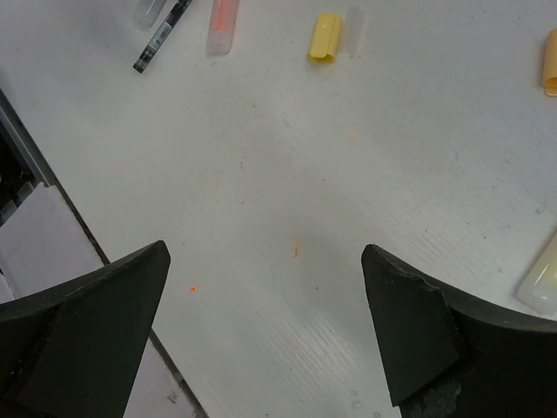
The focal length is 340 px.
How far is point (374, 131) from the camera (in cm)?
27.3
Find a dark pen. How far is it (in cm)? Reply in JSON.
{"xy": [163, 30], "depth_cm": 34.9}
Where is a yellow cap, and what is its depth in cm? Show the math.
Location: (324, 47)
Opposite edges: (313, 34), (338, 40)
Apparent size = √((338 − 313)² + (40 − 34)²) = 26 px
Physical size ≈ 2.1 cm
Depth = focal length × physical size / apparent size = 340 × 2.1 / 26 = 27.5 cm
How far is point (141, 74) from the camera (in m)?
0.36
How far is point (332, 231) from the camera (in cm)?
26.9
